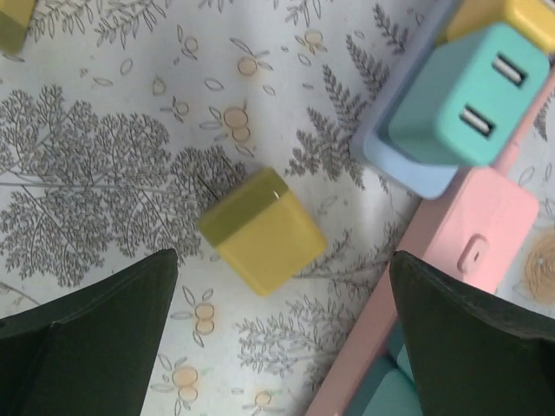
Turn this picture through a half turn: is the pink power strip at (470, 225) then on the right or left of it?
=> Left
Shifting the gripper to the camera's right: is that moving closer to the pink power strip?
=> Yes
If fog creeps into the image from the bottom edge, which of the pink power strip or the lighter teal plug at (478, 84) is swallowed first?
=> The pink power strip
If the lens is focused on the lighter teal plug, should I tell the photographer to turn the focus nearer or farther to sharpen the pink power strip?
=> Farther
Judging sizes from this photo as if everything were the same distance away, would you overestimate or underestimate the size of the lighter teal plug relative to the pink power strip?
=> Overestimate
